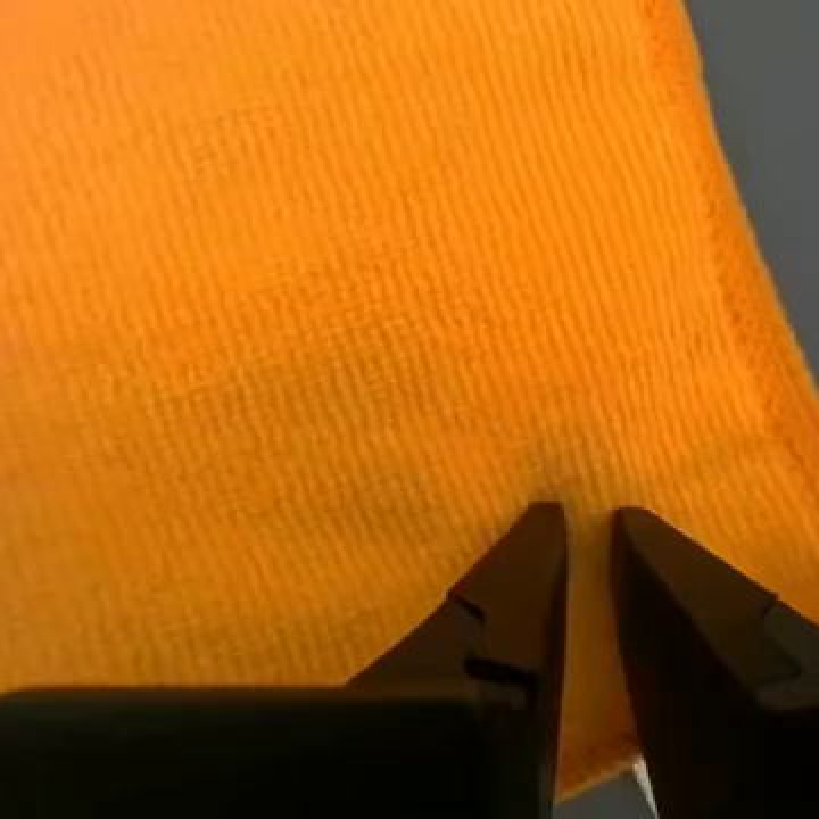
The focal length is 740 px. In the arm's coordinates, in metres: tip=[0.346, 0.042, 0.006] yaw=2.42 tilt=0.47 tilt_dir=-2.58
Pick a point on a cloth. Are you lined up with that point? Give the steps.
Cloth: pixel (274, 280)
Going straight down, the gripper lands at: (582, 537)
Gap right in the picture ≈ -0.046 m
Gap up in the picture ≈ 0.036 m
Picture right, in the arm's axes = (cos(yaw), sin(yaw)) = (cos(2.42), sin(2.42)) = (-0.751, 0.661)
Picture up, in the arm's axes = (-sin(yaw), cos(yaw)) = (-0.661, -0.751)
Move = gap right × picture right + gap up × picture up = -0.046 × (-0.751, 0.661) + 0.036 × (-0.661, -0.751) = (0.011, -0.057) m
New position = tip + move = (0.346, 0.042) + (0.011, -0.057) = (0.357, -0.015) m
Length of the move = √(0.011² + (-0.057)²) = 0.058 m
Lined up (within 0.02 m)? 0.058 ≥ 0.02, so no
